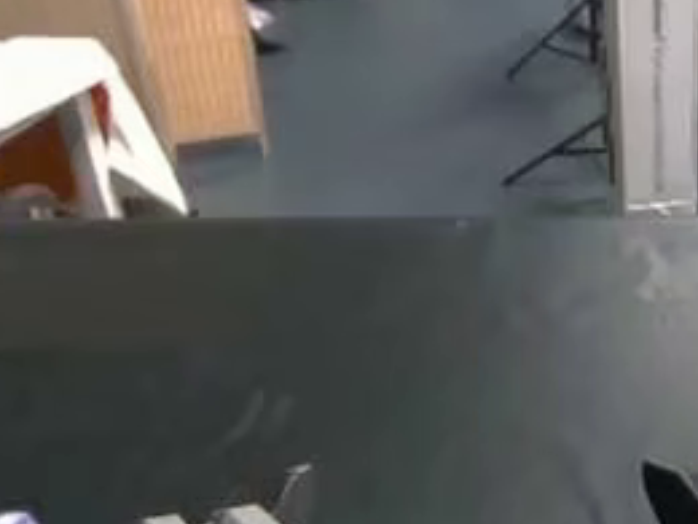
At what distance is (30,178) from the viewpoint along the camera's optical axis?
4.833 feet

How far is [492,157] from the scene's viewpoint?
2697 mm

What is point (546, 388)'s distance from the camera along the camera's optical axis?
0.46 metres

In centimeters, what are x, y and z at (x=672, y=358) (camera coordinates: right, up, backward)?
(17.8, -5.3, -46.7)

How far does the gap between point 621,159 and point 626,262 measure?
32.21 inches

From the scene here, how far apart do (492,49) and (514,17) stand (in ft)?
1.55

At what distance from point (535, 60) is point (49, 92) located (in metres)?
2.62

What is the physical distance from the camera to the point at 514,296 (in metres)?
0.55

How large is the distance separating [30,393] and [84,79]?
81.8 cm

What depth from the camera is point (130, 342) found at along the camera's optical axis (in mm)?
572

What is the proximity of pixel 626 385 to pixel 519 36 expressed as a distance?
3527 millimetres

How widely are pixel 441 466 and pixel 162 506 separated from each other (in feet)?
0.45

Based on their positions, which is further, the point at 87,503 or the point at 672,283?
the point at 672,283

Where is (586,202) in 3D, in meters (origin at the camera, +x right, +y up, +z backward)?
(0.647, 0.160, -2.341)

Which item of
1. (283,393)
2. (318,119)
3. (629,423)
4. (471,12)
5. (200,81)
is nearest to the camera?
(629,423)

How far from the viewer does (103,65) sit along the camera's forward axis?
130.8 cm

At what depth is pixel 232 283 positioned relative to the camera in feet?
2.02

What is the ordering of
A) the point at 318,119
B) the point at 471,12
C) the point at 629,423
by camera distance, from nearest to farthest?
the point at 629,423 < the point at 318,119 < the point at 471,12

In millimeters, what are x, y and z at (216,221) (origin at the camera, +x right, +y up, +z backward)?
(-102, 31, -707)

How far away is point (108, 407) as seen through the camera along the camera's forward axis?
1.692ft

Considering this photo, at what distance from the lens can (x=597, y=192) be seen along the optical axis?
7.808 ft
